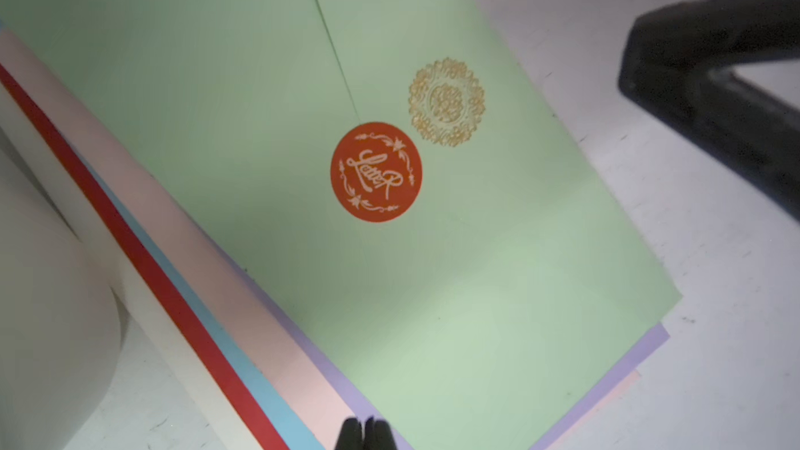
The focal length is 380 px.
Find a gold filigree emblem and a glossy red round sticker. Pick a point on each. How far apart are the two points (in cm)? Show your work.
Gold filigree emblem: pixel (447, 102), depth ≈ 13.2 cm
Glossy red round sticker: pixel (376, 172), depth ≈ 13.4 cm
Gap in the image plane ≈ 3.3 cm
Depth gap = 13.4 - 13.2 = 0.2 cm
Total distance = √(gap in the image plane² + depth gap²) = √(3.3² + 0.2²) = 3.3 cm
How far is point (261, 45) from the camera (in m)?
0.13
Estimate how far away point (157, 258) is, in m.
0.13
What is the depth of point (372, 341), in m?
0.14
